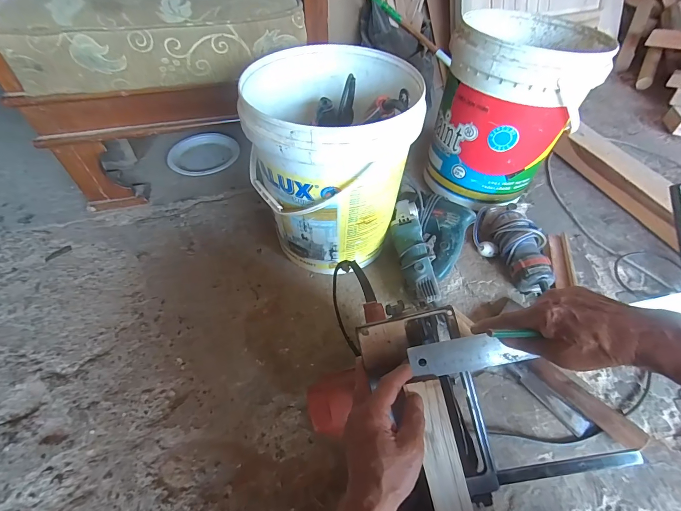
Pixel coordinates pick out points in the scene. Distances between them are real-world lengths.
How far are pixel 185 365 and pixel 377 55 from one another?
0.69 meters

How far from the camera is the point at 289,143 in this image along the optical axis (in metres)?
0.48

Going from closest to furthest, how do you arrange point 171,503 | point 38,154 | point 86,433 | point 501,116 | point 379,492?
point 379,492 → point 171,503 → point 86,433 → point 501,116 → point 38,154

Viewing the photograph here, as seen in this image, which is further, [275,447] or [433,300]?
[433,300]

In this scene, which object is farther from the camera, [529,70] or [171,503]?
[529,70]

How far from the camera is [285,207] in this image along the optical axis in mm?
620

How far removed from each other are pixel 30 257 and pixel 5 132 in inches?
23.87

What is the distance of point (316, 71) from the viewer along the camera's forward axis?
0.66 m

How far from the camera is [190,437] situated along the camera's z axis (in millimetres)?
552

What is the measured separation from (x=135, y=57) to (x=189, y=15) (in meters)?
0.13

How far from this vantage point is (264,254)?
0.79m

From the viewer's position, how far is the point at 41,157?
994 mm

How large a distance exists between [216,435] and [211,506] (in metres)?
0.10

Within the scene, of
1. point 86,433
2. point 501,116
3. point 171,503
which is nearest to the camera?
point 171,503

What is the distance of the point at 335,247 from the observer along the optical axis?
2.207 ft

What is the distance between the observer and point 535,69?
59.2cm

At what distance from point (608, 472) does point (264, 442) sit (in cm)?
53.7

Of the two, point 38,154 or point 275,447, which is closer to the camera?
point 275,447

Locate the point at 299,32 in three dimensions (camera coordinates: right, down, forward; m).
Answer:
(-0.082, -0.447, 0.668)

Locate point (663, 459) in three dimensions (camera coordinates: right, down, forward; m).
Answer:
(0.507, 0.321, 0.523)

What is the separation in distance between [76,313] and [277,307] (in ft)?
1.37

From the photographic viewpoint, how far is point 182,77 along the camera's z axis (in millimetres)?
669

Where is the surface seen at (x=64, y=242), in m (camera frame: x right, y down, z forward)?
(-0.669, -0.032, 0.809)
